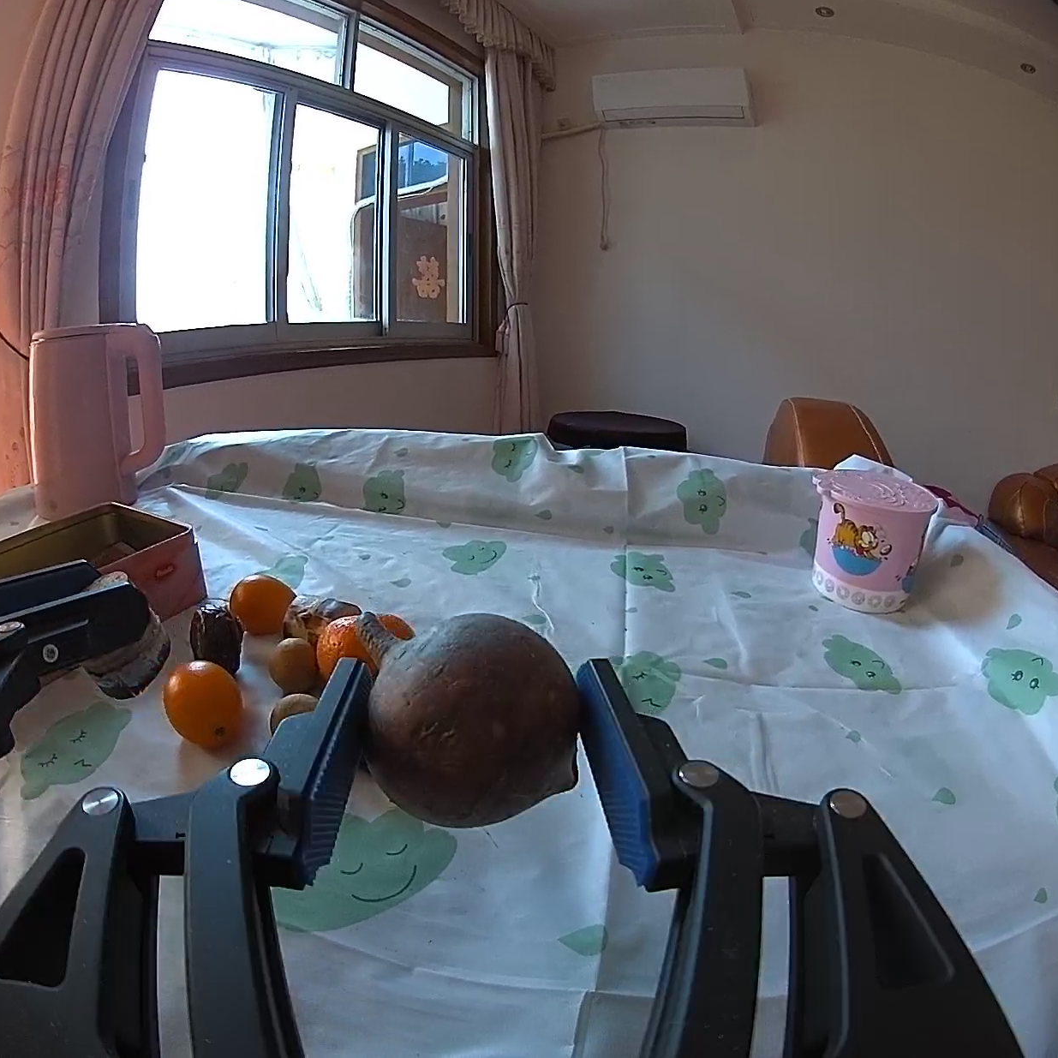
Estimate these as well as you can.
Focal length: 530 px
Operator: Before the grasp: does the round brown passion fruit at (474, 731) fit within a 1.8 cm grip aperture?
Robot: No.
Operator: In terms of depth, which comes first from the camera: the dark fruit at (217, 634) or the round brown passion fruit at (474, 731)?
Robot: The round brown passion fruit.
Operator: Measure the straight-line distance from the dark fruit at (217, 634) to the round brown passion fruit at (474, 731).
Robot: 18.6 cm.
